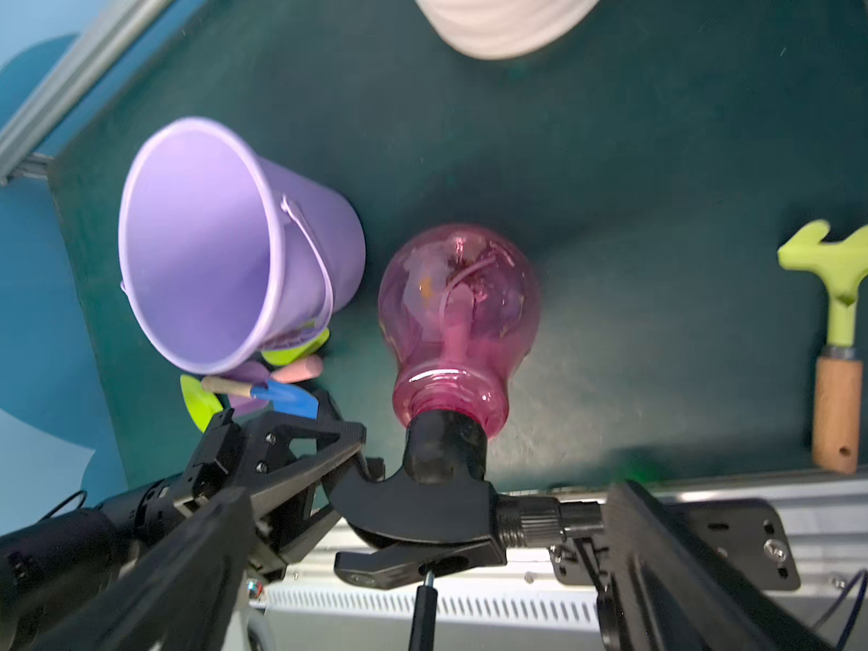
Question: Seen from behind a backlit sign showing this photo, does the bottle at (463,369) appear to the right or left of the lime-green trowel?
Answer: Right

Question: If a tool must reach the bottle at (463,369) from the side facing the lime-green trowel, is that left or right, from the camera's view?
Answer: Right

